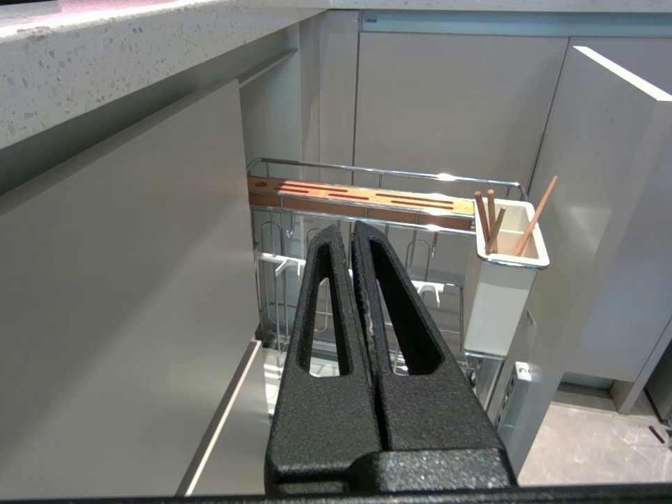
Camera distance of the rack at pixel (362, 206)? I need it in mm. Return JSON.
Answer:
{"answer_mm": 661}
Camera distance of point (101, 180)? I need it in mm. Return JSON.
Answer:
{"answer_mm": 260}
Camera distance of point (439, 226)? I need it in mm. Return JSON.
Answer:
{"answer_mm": 642}
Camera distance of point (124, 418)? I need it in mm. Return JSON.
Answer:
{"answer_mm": 323}
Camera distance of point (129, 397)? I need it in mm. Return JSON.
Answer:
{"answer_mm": 325}
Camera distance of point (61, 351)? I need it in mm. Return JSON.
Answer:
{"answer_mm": 251}
